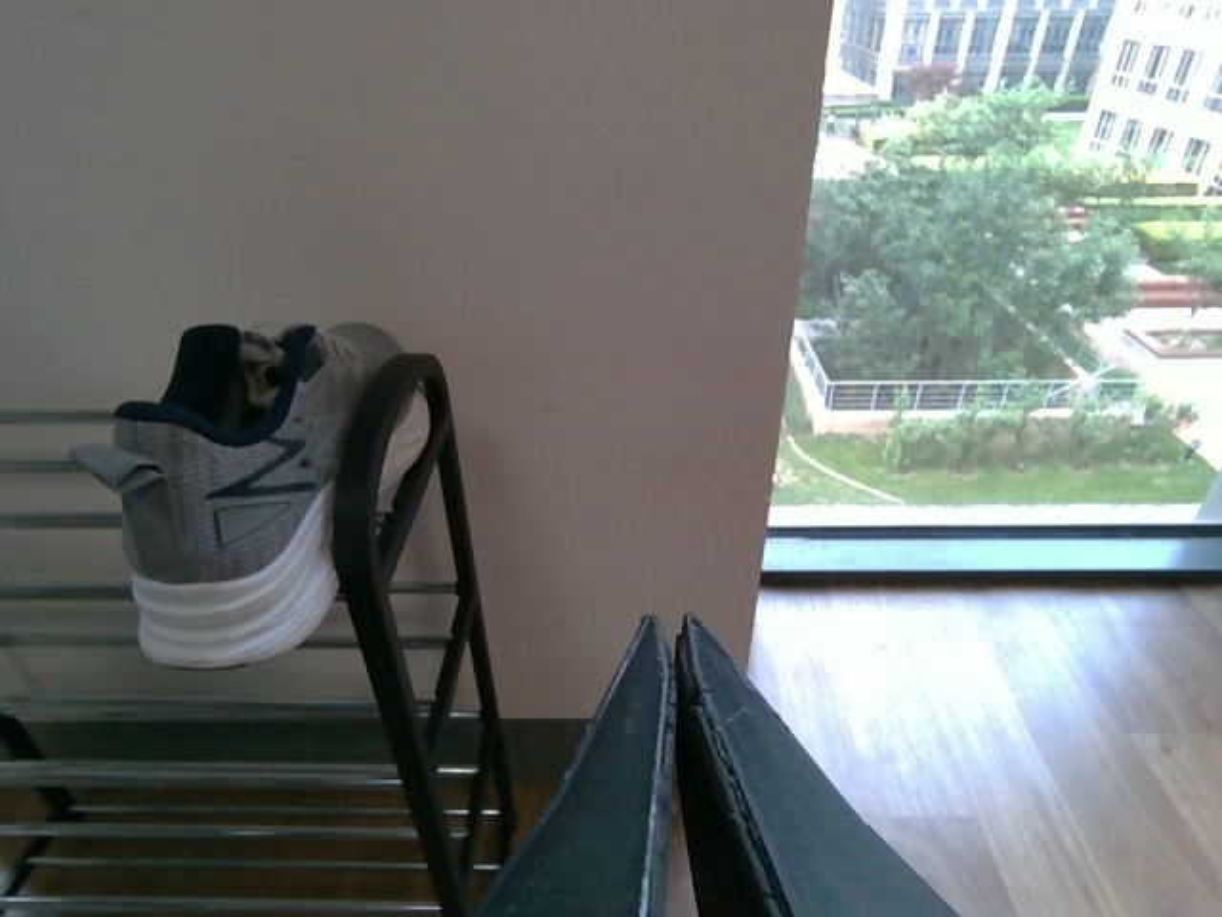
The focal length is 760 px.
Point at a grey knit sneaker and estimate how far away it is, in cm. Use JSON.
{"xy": [222, 469], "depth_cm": 29.3}
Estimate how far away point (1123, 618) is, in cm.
106.4
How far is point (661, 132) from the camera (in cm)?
45.3
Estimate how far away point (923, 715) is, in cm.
92.1
